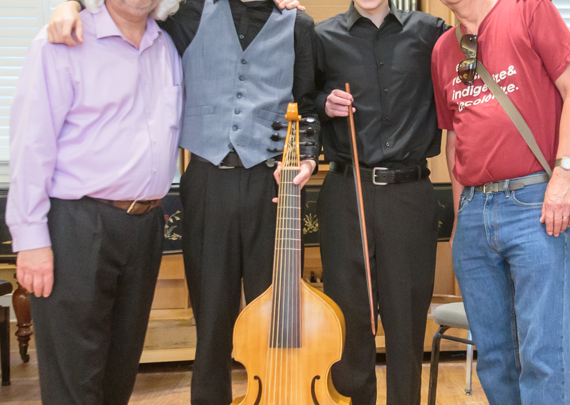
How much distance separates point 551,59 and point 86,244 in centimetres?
128

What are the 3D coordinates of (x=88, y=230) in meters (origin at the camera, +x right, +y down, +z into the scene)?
(-0.50, 0.07, 1.90)

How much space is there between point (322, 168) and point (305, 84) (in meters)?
2.01

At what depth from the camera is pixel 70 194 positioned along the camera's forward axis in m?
1.91

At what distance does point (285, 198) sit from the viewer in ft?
6.37

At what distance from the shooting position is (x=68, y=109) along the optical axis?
6.28ft

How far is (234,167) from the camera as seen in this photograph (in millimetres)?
2036

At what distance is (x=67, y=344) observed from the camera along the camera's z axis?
1901 mm

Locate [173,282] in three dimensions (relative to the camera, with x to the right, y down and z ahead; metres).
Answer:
(-0.61, 0.44, 4.11)

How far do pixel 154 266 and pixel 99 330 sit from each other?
0.23 m

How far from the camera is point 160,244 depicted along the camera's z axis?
6.78 ft

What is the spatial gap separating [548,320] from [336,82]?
92 centimetres

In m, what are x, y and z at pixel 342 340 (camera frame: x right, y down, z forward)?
(0.15, 0.35, 1.88)

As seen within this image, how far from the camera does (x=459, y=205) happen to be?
2103 millimetres

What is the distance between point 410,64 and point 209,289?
900 millimetres

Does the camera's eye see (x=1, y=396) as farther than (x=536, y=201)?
Yes

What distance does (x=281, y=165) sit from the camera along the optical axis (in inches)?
78.7

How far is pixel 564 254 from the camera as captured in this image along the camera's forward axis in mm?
1887

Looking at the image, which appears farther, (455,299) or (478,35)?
(455,299)

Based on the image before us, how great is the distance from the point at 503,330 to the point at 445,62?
30.3 inches
